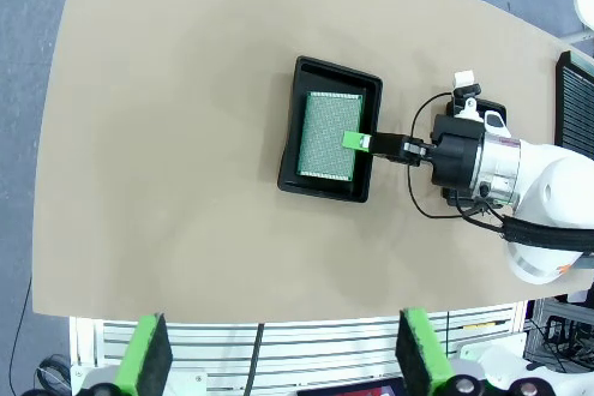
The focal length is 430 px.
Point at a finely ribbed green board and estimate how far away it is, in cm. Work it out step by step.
Position in the image: (333, 114)
Edges: (324, 178), (335, 93)
Apparent size = √((335 − 324)² + (178 − 93)²) = 86 px
Real size ≈ 12.7 cm
Depth = focal length × real size ÷ apparent size = 430 × 12.7 ÷ 86 = 63.5 cm
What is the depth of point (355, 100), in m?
0.640
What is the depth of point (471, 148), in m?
0.494
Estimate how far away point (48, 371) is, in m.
1.251
